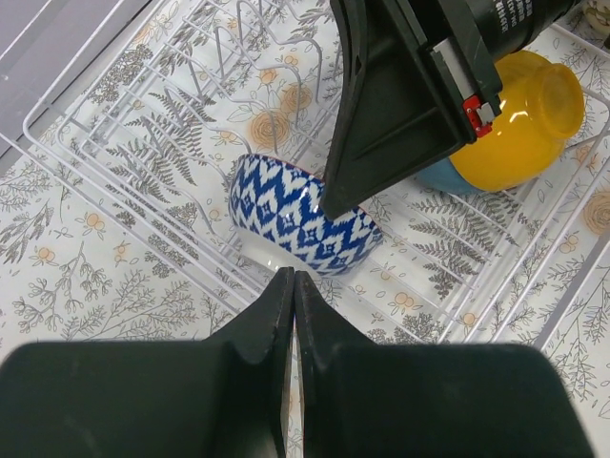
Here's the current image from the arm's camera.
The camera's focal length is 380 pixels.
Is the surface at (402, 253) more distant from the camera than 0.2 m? yes
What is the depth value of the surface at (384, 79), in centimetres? 18.1
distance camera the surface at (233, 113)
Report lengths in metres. 0.369
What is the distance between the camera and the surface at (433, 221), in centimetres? 33.7
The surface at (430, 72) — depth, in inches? 6.8
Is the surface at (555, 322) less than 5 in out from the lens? no
